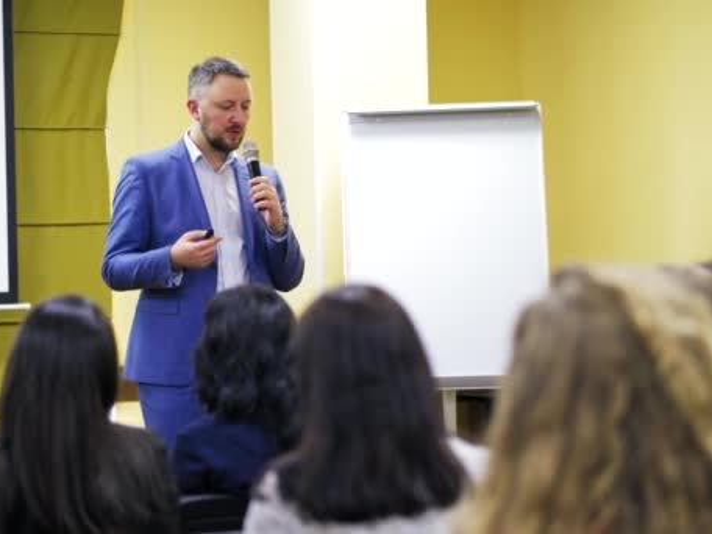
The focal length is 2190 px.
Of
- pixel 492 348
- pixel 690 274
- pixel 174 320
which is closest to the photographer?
pixel 690 274

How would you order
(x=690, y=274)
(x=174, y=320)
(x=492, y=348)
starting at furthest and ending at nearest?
(x=492, y=348) → (x=174, y=320) → (x=690, y=274)

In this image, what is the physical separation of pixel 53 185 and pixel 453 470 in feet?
18.3

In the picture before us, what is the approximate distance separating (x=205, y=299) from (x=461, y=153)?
157 centimetres

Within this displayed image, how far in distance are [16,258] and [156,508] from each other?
178 inches

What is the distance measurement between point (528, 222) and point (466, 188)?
0.76ft

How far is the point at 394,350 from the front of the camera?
8.06ft

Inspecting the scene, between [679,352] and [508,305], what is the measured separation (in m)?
5.45

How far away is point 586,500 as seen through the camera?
5.79ft

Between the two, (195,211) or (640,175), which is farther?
(640,175)

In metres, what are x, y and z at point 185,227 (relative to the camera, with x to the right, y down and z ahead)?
(-0.46, -0.11, 5.94)

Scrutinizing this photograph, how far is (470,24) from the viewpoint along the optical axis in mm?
9817

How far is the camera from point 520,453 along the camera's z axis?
1.79 metres

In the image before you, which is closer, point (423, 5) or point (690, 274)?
point (690, 274)

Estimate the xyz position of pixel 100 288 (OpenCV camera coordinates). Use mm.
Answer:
(-938, 77, 8046)

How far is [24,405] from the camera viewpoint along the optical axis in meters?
3.11

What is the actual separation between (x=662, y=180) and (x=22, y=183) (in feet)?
7.54

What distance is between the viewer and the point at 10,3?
761cm

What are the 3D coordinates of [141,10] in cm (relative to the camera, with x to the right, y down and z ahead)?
(-89, -107, 910)

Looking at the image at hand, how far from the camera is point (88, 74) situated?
797 cm

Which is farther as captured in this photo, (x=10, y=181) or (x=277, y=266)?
(x=10, y=181)

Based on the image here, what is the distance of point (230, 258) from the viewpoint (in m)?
6.02

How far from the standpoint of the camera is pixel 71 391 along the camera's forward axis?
3.10 m
